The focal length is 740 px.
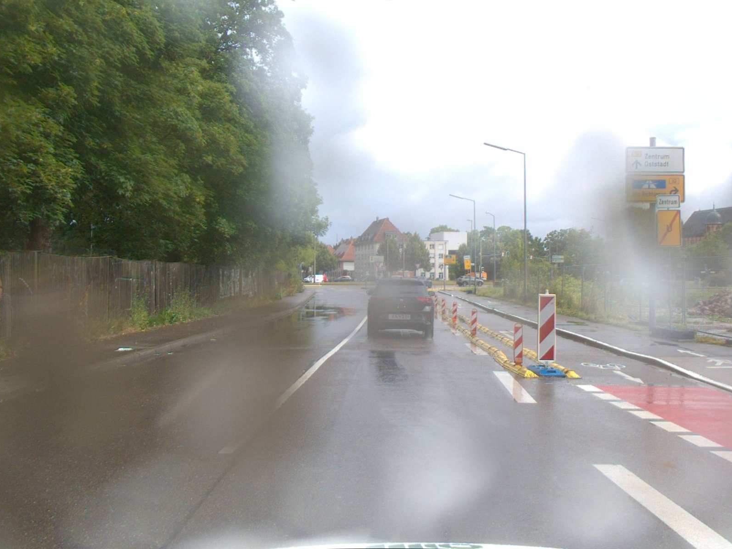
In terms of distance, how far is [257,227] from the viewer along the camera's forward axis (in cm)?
2845

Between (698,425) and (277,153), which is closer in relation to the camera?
(698,425)

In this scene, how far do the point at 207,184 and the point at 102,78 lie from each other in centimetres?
1399

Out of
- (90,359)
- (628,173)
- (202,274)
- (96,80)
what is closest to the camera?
(96,80)

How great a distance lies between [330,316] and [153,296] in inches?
320

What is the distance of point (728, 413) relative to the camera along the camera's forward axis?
888 cm

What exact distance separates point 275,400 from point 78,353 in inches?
297

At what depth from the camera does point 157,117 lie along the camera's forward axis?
718 inches

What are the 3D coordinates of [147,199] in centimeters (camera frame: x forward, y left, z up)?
(1610, 474, 155)

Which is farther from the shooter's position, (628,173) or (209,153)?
(209,153)

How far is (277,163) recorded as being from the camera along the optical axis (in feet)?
93.6

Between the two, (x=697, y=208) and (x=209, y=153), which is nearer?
(x=697, y=208)

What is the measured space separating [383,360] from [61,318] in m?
7.76

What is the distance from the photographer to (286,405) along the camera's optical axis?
29.8 ft

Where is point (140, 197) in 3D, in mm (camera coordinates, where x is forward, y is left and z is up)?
(17345, 5248, 1707)

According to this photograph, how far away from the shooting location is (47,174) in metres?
11.7

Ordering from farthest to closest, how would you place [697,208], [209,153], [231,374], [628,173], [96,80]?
[209,153] → [628,173] → [697,208] → [96,80] → [231,374]

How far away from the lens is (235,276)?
36.2m

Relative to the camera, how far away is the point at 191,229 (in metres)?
26.1

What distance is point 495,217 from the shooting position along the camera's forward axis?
40.3 feet

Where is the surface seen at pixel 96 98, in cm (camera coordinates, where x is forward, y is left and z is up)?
(1348, 487, 304)

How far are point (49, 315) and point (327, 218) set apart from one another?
1014 inches

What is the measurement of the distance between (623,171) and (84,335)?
1453 cm
